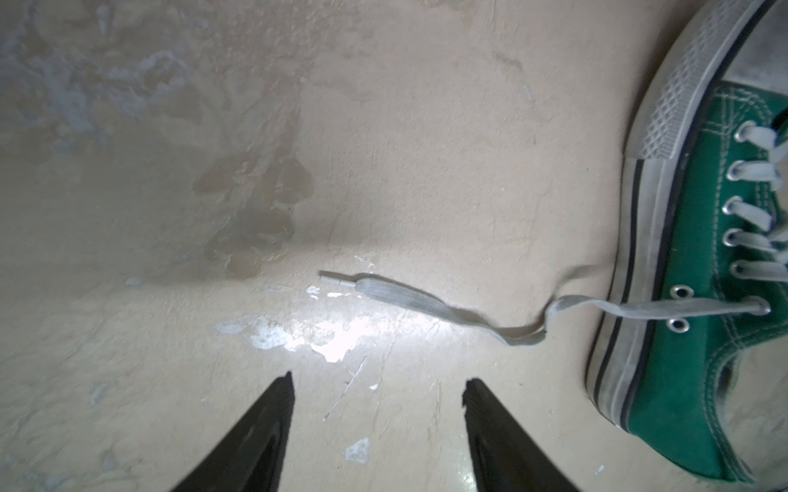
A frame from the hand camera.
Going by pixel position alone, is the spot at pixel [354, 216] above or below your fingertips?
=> above
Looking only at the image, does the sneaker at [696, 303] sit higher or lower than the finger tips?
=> higher
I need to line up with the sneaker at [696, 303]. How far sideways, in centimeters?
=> 17.3 centimeters to the right
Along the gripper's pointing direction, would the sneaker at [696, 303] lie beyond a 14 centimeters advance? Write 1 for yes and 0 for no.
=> 0
